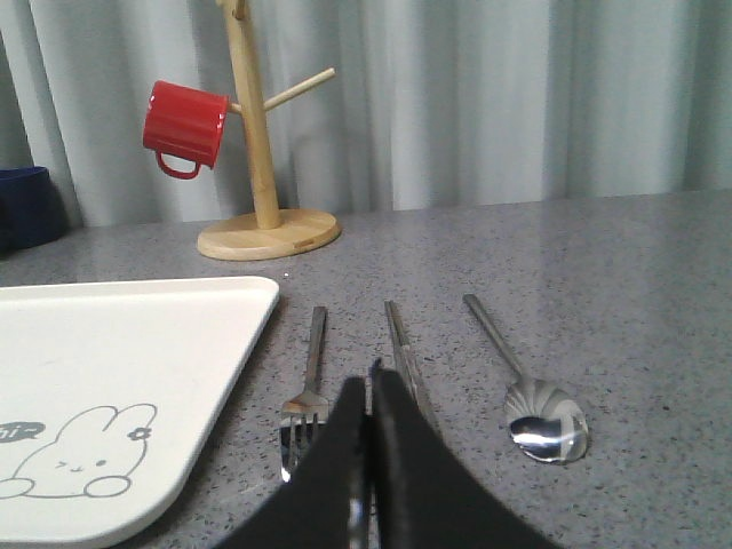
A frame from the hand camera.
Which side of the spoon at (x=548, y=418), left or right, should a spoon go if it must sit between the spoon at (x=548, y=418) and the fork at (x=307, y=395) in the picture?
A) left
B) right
A) left
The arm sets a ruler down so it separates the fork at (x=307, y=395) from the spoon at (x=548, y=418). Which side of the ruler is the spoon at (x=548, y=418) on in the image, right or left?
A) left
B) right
B) right
